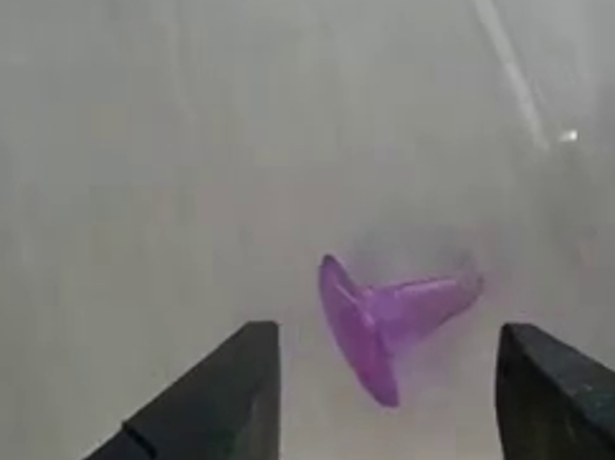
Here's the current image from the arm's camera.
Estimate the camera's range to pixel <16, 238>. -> 15.4 centimeters
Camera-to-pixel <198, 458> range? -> 7.0 centimeters
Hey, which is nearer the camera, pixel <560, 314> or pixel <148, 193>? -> pixel <560, 314>
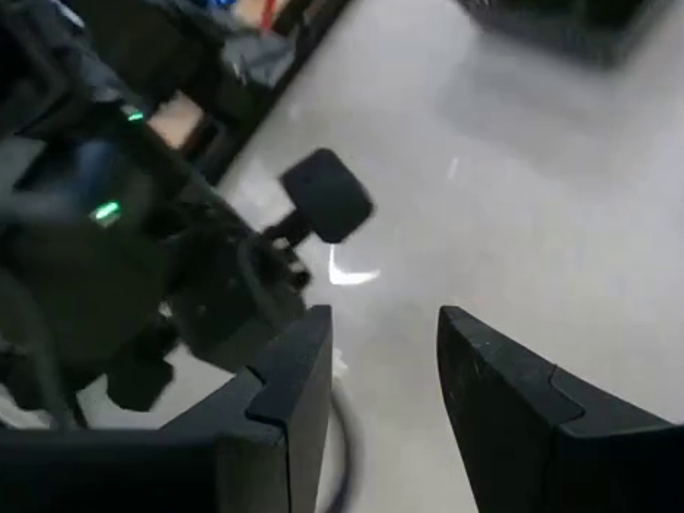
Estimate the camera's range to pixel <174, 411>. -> 44.8 centimeters
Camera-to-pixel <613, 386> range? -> 27.5 centimeters
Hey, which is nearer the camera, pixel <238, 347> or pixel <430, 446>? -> pixel <238, 347>
